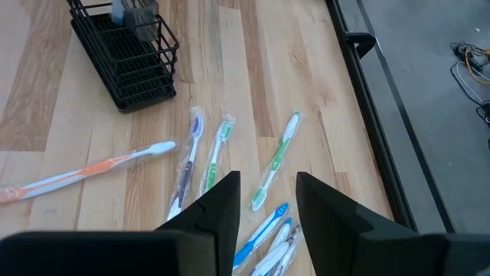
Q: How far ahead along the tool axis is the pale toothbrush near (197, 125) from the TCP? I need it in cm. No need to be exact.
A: 23
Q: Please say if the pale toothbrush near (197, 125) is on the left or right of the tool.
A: left
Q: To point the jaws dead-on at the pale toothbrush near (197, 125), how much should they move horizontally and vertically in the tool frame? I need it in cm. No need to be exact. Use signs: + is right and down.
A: (-8, 5)
